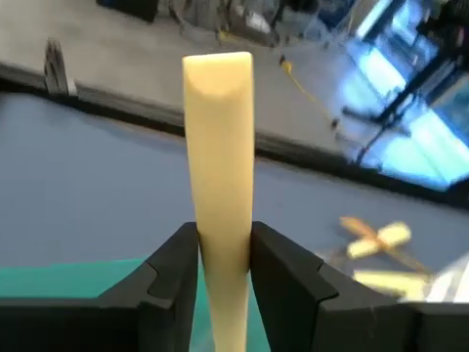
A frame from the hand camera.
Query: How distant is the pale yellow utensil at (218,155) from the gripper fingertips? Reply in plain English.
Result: The gap is 3.6 cm.
